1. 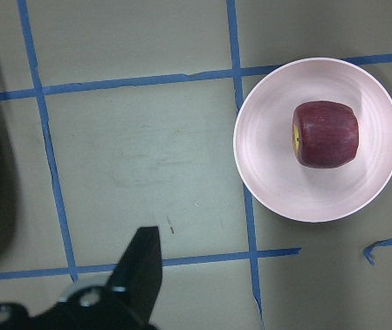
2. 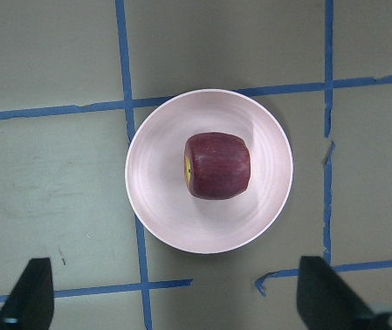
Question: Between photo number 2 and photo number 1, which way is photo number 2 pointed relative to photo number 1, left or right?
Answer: right

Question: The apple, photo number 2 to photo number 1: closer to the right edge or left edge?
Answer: right edge

